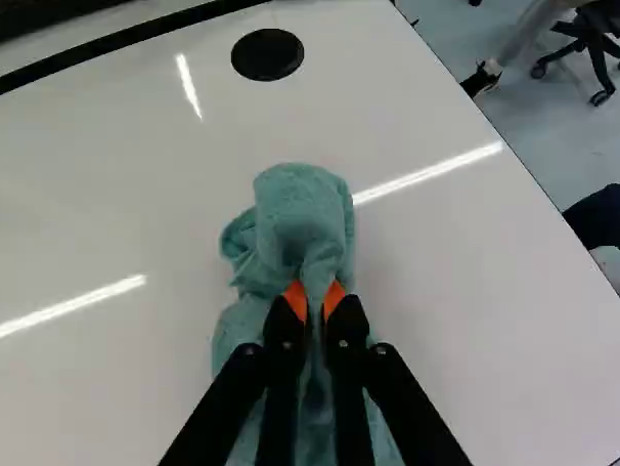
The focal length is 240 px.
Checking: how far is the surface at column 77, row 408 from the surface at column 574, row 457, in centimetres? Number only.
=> 38.5
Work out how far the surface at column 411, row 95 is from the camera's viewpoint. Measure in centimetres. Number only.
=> 28.4
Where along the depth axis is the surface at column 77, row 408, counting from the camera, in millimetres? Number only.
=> 179
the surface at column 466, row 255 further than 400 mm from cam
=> no
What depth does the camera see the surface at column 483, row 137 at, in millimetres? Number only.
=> 263
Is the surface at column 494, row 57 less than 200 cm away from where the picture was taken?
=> yes
